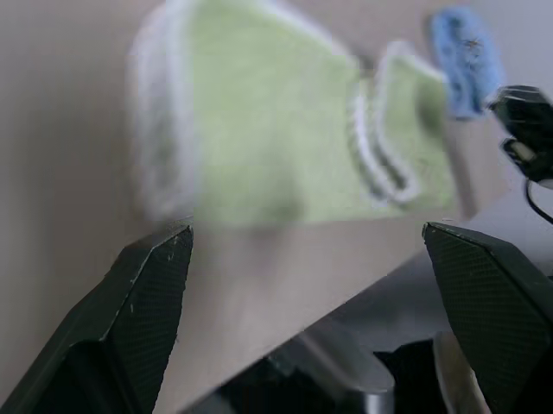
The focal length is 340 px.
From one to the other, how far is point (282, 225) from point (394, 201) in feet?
0.451

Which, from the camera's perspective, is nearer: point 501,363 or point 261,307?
point 501,363

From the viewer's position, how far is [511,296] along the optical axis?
0.064 meters

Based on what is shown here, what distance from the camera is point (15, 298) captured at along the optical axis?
92mm

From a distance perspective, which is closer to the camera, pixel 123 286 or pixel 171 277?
pixel 123 286

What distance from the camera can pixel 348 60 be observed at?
24.3 cm

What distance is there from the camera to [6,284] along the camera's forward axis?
0.091 meters

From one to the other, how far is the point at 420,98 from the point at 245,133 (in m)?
0.224

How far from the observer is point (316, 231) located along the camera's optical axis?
0.642ft

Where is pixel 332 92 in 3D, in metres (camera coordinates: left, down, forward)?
(-0.036, -0.075, 0.221)

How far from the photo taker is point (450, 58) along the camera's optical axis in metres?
0.458

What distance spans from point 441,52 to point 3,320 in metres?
0.538

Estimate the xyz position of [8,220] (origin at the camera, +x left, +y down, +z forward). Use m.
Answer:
(0.074, 0.003, 0.093)

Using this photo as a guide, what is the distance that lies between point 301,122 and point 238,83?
1.88 inches

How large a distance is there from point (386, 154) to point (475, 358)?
19.5 cm

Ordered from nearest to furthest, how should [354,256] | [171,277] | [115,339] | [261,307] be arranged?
[115,339], [171,277], [261,307], [354,256]

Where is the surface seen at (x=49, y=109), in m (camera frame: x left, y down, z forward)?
(0.069, -0.030, 0.103)

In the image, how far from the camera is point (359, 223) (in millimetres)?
235

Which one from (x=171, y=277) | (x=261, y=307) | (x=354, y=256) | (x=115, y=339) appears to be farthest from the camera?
(x=354, y=256)

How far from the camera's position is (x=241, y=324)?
0.148m

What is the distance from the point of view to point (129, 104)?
0.391 feet

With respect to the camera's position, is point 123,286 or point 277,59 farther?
point 277,59
